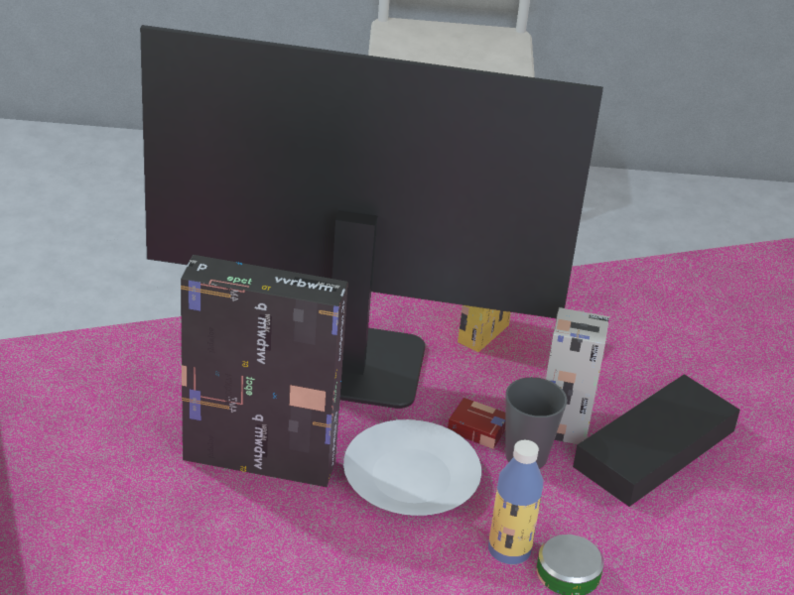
point-to-point distance the bottle at (x=516, y=506)–the plate at (x=412, y=467) = 0.8 ft
the plate at (x=412, y=467) depth (from camera) = 7.2 ft
range to the box at (x=577, y=368) = 7.1 ft
the bottle at (x=516, y=506) distance from viewpoint = 6.6 ft
the surface at (x=557, y=297)/the surface at (x=718, y=40) closer to camera = the surface at (x=557, y=297)
the surface at (x=527, y=287) depth (from camera) = 7.3 ft
